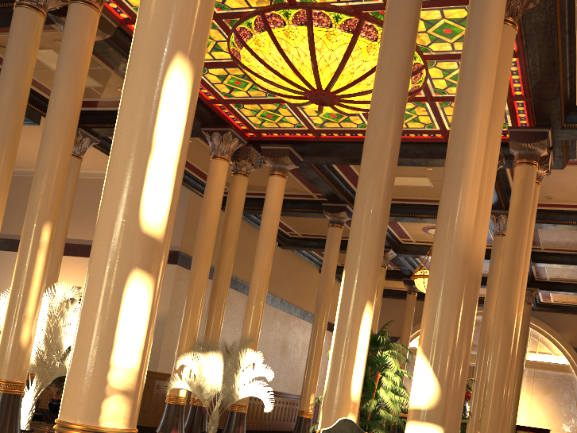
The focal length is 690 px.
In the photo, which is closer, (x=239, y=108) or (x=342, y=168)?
(x=239, y=108)

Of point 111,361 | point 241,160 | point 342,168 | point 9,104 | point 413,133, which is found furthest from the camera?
point 342,168

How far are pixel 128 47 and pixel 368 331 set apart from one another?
6.93 meters

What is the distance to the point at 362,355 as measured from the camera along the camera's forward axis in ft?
20.5

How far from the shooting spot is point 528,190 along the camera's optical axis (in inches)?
427

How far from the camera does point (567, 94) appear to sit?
1028 cm

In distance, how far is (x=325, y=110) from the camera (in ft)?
37.2

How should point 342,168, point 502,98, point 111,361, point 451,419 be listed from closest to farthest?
point 111,361 < point 451,419 < point 502,98 < point 342,168

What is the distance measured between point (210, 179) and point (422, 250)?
910 cm

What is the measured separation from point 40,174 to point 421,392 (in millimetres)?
5073

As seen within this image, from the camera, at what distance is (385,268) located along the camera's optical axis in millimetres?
20256

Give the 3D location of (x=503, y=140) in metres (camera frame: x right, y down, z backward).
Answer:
(3.76, -1.33, -12.28)

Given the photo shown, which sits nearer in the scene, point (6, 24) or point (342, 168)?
point (6, 24)

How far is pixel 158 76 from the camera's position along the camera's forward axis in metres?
3.46

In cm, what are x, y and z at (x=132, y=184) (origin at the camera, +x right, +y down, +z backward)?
(-71, -13, -332)

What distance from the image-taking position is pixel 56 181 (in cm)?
832

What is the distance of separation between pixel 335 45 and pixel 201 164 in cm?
761

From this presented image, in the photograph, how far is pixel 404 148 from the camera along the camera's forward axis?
13221mm

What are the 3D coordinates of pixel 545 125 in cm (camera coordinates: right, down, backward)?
(398, -140, -1086)

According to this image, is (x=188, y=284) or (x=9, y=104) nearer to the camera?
(x=9, y=104)

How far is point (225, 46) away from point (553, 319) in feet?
65.4

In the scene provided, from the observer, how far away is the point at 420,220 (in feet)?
55.5

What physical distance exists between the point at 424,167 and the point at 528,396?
1511cm
